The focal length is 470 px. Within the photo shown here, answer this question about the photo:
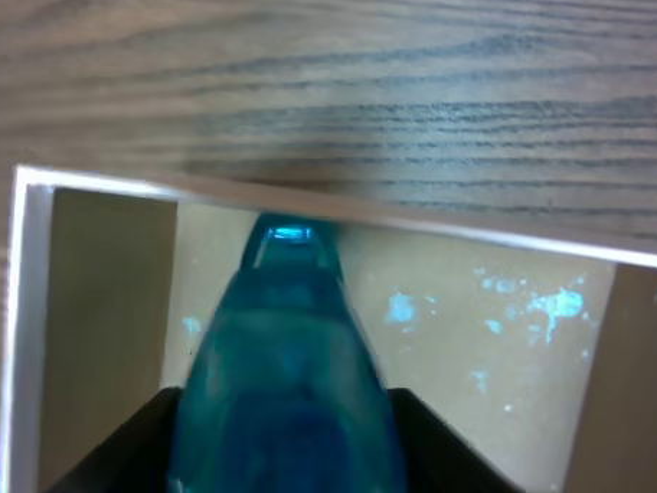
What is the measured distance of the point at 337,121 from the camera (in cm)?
19.5

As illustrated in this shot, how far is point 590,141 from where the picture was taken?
193mm

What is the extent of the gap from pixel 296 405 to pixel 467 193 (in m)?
0.15

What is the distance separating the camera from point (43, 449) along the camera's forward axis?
11.7 cm

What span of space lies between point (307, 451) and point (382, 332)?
5.69 inches

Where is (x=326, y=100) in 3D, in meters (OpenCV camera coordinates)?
(-0.001, -0.061, 0.194)

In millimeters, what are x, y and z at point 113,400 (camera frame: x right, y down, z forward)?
(-76, 54, 157)

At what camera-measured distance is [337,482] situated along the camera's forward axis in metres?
0.06

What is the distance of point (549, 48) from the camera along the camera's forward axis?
18.9 centimetres

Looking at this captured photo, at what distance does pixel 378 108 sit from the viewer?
7.64 inches

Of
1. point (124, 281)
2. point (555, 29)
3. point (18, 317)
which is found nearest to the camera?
point (18, 317)

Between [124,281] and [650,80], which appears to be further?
[650,80]

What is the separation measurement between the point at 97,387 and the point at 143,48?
141 millimetres

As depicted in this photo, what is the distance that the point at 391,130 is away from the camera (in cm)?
19.5

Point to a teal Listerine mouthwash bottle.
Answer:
[284, 375]

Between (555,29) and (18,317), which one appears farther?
(555,29)

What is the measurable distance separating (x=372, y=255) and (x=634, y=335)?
0.322 feet

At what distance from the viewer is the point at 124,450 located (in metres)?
0.07
